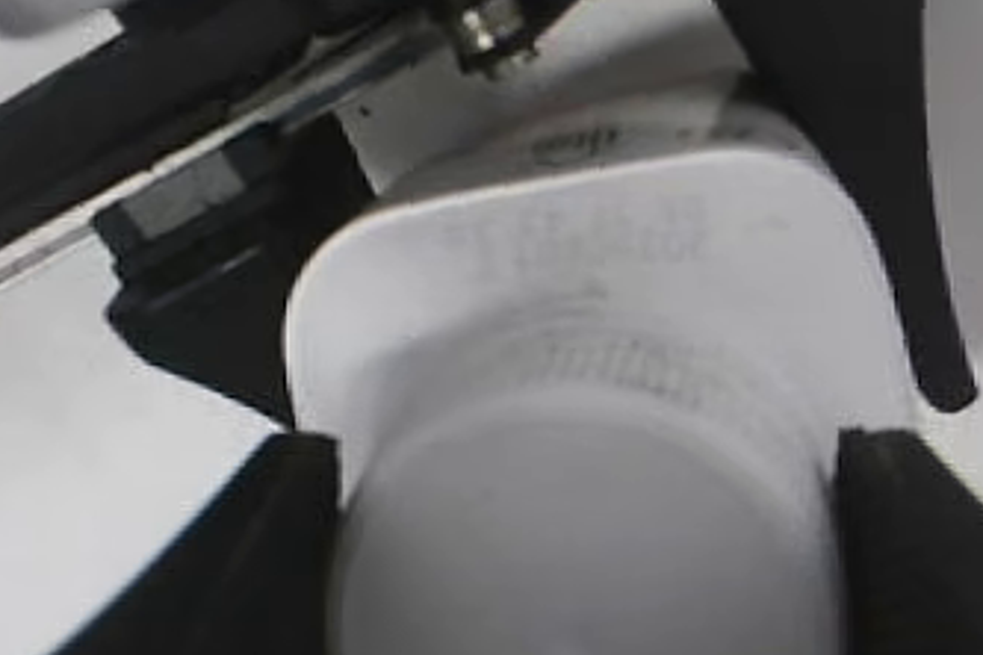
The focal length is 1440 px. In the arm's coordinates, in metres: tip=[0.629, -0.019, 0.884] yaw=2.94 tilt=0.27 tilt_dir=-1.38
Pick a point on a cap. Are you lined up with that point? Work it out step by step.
Cap: at (585, 641)
Going straight down, the gripper lands at: (591, 541)
Gap right in the image: about 0.002 m
Gap up in the image: about 0.000 m
Image right, in the arm's axes = (cos(yaw), sin(yaw)) = (cos(2.94), sin(2.94)) = (-0.980, 0.200)
Image up, in the arm's axes = (-sin(yaw), cos(yaw)) = (-0.200, -0.980)
Move = gap right * image right + gap up * image up = 0.002 * (-0.980, 0.200) + 0.000 * (-0.200, -0.980) = (-0.002, 0.000) m
New position = tip + move = (0.629, -0.019) + (-0.002, 0.000) = (0.627, -0.019) m
Distance to move = sqrt((-0.002)^2 + 0.000^2) = 0.002 m
Lined up (within 0.02 m)? 0.002 < 0.02, so yes
